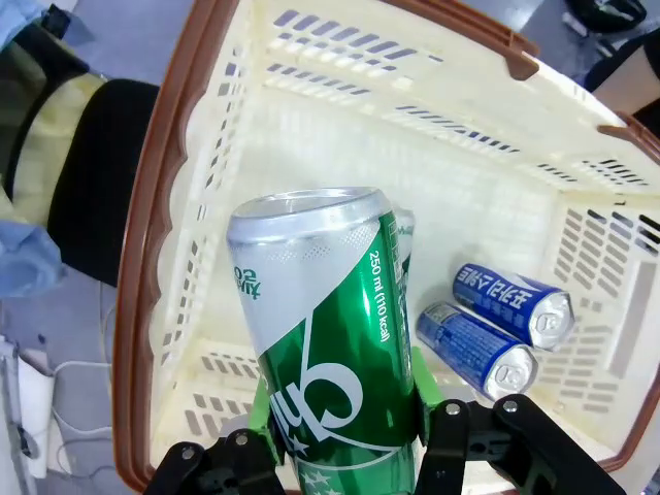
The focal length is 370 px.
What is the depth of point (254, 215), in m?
0.095
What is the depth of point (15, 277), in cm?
60.0
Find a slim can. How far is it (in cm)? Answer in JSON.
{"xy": [330, 361], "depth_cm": 9.8}
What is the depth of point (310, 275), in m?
0.092
